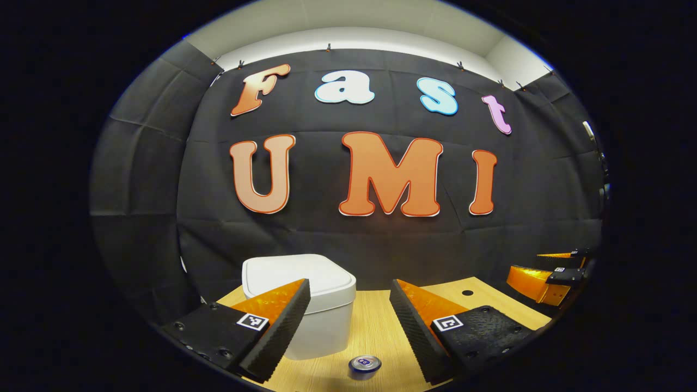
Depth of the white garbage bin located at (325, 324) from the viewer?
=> 26.3 cm
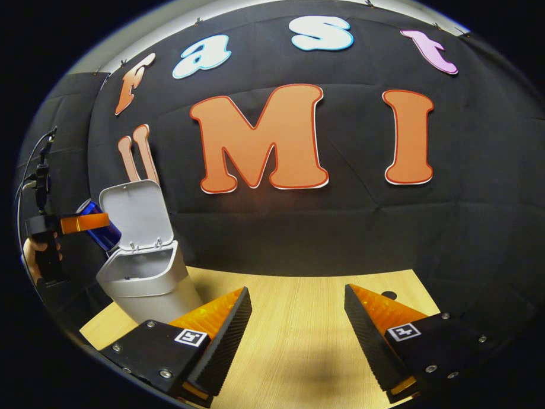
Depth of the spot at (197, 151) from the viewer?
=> 55.3 cm
